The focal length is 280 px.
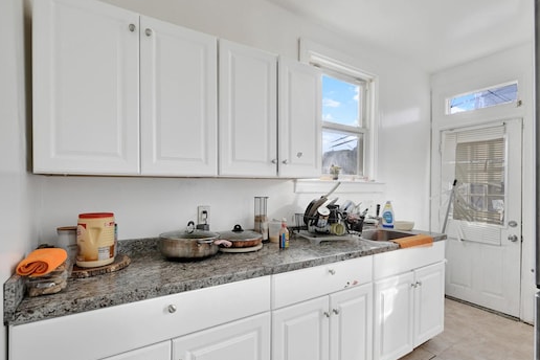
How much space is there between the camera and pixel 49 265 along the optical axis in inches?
38.1

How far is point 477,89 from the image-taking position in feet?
10.2

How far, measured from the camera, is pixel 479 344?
89.1 inches

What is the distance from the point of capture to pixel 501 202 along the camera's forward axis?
2.90m

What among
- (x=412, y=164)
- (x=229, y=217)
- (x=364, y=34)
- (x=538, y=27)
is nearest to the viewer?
(x=538, y=27)

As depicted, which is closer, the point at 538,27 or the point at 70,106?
the point at 538,27

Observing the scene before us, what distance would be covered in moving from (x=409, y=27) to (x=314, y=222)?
2.00m

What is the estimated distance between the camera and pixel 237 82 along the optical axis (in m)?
1.70

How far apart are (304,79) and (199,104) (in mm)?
811

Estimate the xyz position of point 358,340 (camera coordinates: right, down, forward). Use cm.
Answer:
(55, 100, 171)

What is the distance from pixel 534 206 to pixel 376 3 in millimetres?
2269

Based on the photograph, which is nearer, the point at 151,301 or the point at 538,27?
the point at 538,27

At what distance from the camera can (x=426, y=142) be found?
3.47m

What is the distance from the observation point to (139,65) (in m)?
1.40

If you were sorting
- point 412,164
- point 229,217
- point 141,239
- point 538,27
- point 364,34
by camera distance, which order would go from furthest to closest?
point 412,164 > point 364,34 > point 229,217 > point 141,239 > point 538,27

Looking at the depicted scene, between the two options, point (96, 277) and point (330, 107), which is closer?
point (96, 277)

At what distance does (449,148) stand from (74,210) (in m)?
3.70

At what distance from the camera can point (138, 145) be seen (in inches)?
54.8

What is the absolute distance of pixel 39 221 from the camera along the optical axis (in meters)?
1.42

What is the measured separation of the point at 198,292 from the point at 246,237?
55cm

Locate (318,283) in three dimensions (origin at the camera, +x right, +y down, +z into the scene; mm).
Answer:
(271, 571, 1529)

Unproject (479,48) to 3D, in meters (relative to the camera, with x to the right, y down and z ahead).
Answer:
(2.18, -1.36, 2.90)

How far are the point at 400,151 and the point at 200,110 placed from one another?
247 cm
